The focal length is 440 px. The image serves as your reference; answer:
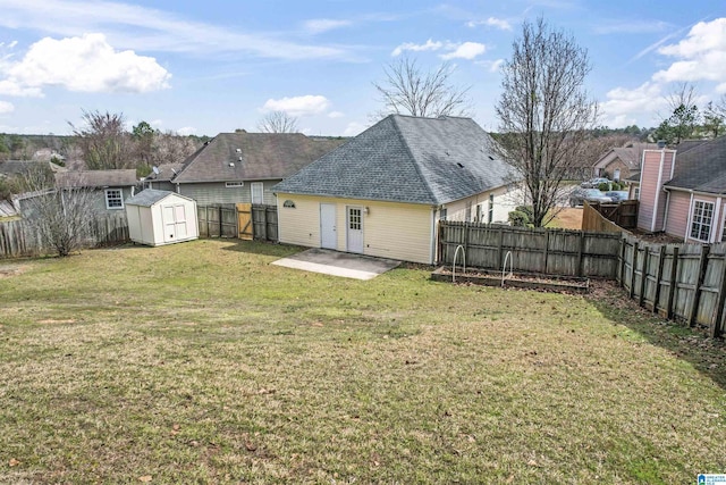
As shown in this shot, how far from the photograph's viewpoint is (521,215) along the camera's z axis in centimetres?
2450

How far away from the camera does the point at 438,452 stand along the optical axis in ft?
15.3

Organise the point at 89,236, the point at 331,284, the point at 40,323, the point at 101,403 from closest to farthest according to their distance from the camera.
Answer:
the point at 101,403 → the point at 40,323 → the point at 331,284 → the point at 89,236

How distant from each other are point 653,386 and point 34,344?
981cm

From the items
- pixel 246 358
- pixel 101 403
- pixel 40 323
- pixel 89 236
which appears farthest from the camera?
pixel 89 236

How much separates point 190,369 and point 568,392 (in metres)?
5.46

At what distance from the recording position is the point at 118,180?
31922 mm

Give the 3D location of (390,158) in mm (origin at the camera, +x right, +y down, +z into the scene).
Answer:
(1258, -3799, 19781)

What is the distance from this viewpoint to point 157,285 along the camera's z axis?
1428 cm

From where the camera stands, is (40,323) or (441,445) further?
(40,323)

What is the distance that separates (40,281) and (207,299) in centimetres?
650

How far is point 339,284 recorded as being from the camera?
14719 millimetres

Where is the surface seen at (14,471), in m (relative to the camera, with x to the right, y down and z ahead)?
(-3.21, 2.11, 4.02)

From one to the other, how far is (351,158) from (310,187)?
8.43 feet

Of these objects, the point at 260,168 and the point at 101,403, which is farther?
the point at 260,168

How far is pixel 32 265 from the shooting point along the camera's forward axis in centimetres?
1703

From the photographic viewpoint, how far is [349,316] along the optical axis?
10.5m

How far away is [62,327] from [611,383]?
9756 mm

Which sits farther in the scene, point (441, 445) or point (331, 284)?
point (331, 284)

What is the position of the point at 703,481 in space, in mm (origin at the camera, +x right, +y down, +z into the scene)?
(3387, 2367, 4344)

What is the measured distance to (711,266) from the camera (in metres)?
8.84

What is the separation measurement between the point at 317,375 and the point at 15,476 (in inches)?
139

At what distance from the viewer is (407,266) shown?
17.3 meters
